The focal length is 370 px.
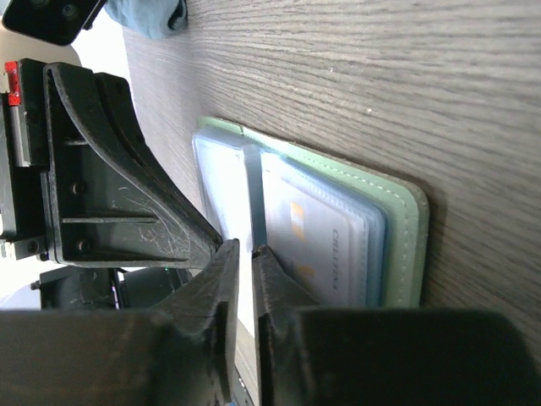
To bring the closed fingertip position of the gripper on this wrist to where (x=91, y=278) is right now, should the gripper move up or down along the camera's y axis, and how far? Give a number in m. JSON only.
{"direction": "down", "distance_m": 0.061}

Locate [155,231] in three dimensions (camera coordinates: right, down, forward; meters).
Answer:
(-0.056, 0.014, 0.174)

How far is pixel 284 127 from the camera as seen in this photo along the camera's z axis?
0.431ft

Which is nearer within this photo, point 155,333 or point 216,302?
point 155,333

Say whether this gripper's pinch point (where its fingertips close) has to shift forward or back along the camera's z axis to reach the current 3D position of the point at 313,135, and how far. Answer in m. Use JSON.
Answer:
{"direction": "back", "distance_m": 0.033}

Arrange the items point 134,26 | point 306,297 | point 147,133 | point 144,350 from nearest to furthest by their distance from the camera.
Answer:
point 144,350 < point 306,297 < point 134,26 < point 147,133

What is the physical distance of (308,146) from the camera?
0.391ft

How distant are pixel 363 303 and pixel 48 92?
0.165 meters

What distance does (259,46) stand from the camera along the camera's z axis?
5.33 inches

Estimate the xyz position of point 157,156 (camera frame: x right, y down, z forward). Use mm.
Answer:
(-139, -56, 442)

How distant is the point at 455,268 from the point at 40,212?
0.611 ft

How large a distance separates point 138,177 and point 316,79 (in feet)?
0.331

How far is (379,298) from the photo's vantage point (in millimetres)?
97

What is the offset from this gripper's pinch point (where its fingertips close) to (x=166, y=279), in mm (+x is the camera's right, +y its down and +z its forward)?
(-109, 69, 269)

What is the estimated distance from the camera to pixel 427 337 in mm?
33

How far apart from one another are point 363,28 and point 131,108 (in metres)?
0.153

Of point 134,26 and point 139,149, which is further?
point 134,26

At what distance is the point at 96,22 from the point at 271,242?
0.520 m

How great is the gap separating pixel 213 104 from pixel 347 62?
0.119 metres

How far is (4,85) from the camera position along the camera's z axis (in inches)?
6.25

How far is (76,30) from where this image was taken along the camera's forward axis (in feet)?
0.632

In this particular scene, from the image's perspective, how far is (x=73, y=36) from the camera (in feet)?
0.636

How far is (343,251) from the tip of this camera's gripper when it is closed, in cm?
5.8

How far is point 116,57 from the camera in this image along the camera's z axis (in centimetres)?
53.4

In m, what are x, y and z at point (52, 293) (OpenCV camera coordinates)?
(-0.225, 0.093, 0.363)

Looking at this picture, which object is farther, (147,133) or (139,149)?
(147,133)

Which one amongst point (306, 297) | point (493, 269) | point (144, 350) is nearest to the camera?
point (144, 350)
